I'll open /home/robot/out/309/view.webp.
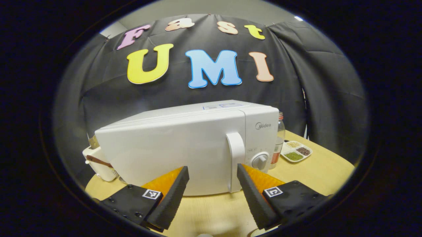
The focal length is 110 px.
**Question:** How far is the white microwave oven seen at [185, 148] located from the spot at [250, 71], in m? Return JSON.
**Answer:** {"value_m": 0.741}

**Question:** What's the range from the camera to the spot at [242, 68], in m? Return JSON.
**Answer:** {"value_m": 0.635}

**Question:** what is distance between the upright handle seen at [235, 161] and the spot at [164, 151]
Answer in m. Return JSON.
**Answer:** {"value_m": 0.120}

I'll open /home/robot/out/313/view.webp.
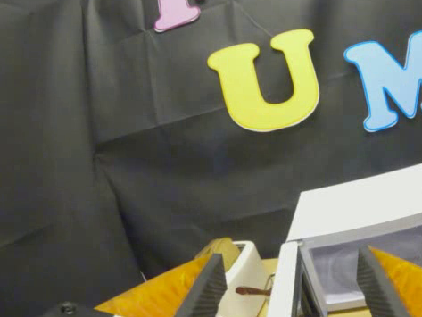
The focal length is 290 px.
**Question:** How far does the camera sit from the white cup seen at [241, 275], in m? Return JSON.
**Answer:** {"value_m": 0.602}

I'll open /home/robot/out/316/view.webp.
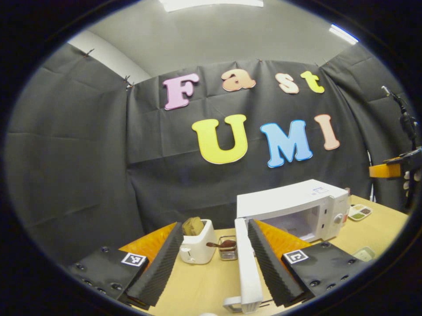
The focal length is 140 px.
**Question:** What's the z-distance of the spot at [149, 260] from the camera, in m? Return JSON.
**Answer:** {"value_m": 0.066}

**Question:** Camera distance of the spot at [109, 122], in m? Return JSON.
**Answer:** {"value_m": 0.712}

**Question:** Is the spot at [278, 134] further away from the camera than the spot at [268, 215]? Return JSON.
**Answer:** {"value": true}

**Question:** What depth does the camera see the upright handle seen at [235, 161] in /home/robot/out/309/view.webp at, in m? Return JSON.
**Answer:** {"value_m": 0.151}

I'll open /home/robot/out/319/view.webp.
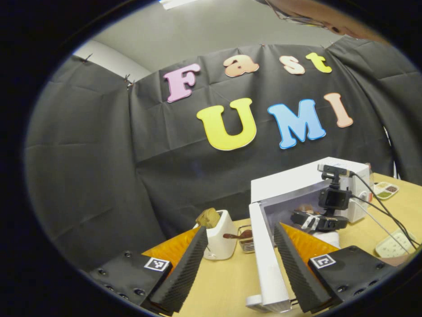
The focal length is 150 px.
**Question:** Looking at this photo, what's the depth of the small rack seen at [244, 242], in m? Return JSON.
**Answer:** {"value_m": 0.459}

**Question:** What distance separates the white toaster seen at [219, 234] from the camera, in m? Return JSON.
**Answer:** {"value_m": 0.447}

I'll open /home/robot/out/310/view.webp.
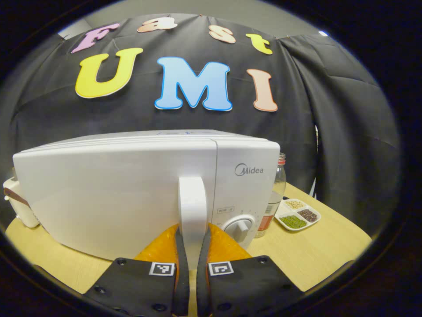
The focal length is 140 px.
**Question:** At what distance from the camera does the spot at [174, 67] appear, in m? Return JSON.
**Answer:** {"value_m": 0.513}

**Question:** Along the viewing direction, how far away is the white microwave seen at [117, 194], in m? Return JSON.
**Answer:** {"value_m": 0.111}

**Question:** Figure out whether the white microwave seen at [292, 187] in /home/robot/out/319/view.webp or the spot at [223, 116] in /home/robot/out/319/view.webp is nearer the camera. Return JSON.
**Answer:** {"value": "white microwave seen at [292, 187] in /home/robot/out/319/view.webp"}

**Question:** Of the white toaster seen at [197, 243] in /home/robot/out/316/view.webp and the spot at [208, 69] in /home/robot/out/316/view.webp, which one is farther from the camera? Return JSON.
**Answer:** {"value": "spot at [208, 69] in /home/robot/out/316/view.webp"}

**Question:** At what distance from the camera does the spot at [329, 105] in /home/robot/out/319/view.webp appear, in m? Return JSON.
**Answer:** {"value_m": 0.703}

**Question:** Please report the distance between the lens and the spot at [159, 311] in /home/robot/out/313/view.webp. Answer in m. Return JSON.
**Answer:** {"value_m": 0.097}

